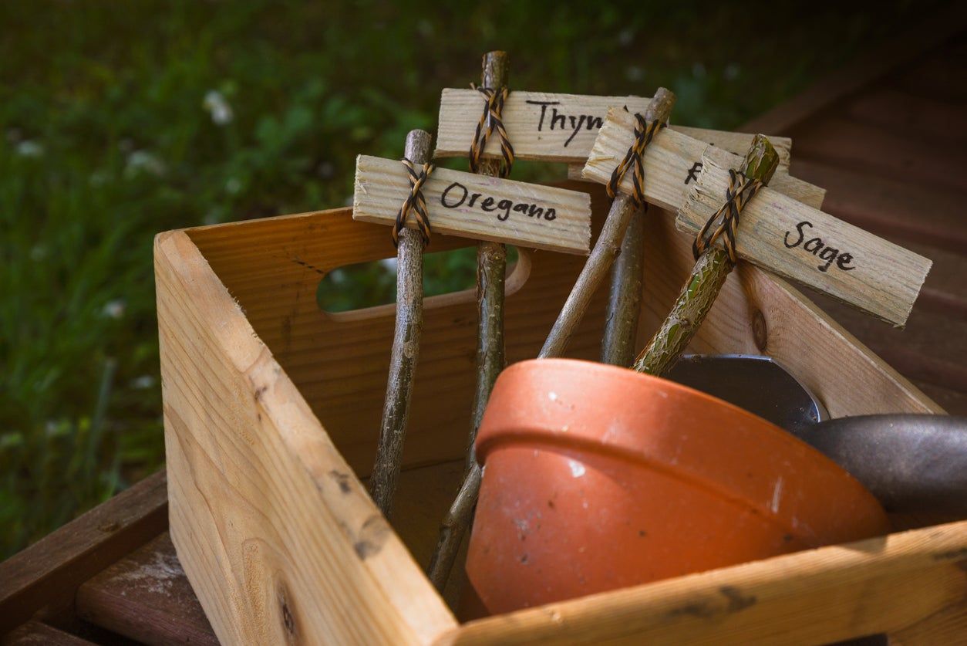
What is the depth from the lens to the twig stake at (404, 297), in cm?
111.1
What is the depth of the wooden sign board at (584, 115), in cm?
114.9
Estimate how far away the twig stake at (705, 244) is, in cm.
109.4
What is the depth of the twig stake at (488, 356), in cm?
114.1
